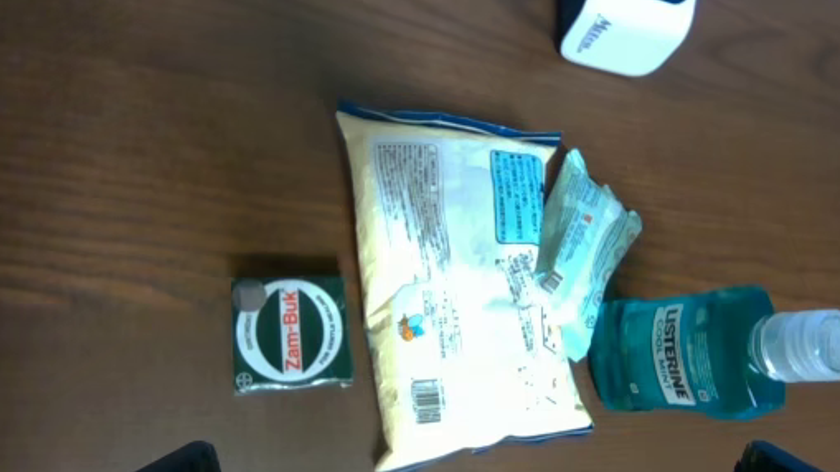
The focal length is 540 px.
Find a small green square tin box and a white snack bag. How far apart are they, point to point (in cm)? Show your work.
Small green square tin box: pixel (291, 309), depth ≈ 29.3 cm
White snack bag: pixel (448, 170), depth ≈ 29.5 cm
Gap in the image plane ≈ 11.5 cm
Depth gap = 29.5 - 29.3 = 0.2 cm
Total distance = √(gap in the image plane² + depth gap²) = √(11.5² + 0.2²) = 11.5 cm
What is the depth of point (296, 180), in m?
0.33
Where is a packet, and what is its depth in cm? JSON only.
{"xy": [591, 228], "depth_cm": 36.0}
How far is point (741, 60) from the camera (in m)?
0.49
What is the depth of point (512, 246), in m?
0.29
